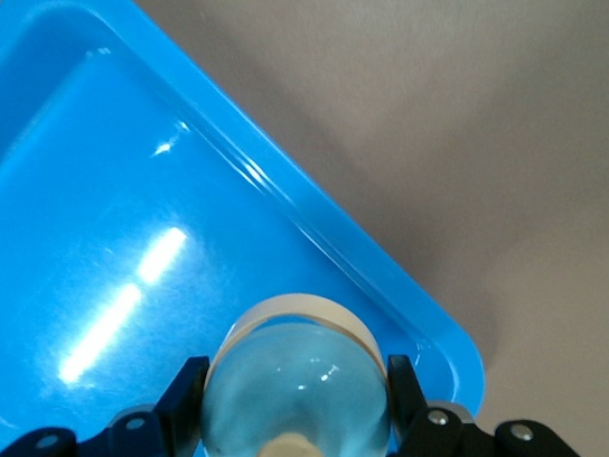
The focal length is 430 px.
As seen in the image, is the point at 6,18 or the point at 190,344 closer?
the point at 6,18

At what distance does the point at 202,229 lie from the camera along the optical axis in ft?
0.697

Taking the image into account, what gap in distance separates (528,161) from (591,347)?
3.96 inches

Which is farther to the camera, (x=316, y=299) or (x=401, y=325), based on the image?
(x=401, y=325)

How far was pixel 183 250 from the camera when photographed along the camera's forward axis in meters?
0.215

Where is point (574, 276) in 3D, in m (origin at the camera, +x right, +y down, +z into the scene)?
(0.131, 0.023, 0.204)

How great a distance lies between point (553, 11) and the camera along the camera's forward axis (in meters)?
0.180

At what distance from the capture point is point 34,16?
0.170m

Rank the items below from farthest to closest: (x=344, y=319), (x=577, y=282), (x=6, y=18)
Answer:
(x=577, y=282) > (x=6, y=18) > (x=344, y=319)

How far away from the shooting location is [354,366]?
0.125 meters

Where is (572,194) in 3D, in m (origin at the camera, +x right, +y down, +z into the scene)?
(0.126, -0.016, 0.196)

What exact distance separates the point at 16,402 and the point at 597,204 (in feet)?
1.027

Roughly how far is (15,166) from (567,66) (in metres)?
0.261

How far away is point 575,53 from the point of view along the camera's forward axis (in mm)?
183

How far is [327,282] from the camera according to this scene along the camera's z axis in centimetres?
21.3

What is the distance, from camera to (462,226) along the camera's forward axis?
204 mm

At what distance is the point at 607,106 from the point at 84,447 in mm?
233

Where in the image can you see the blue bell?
(301, 376)
